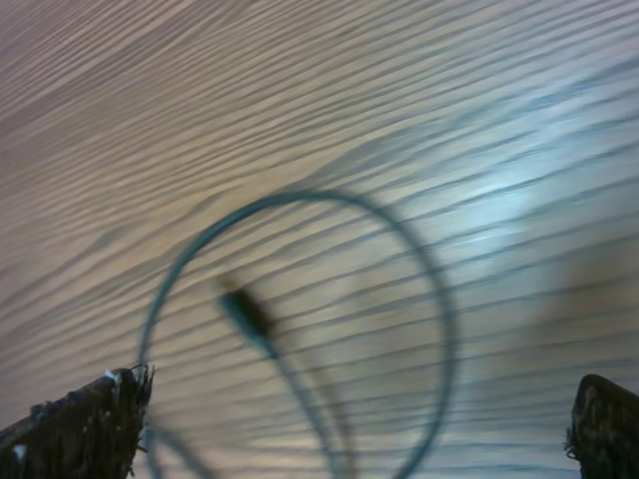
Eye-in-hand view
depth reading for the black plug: 206 mm
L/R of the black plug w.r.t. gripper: Left
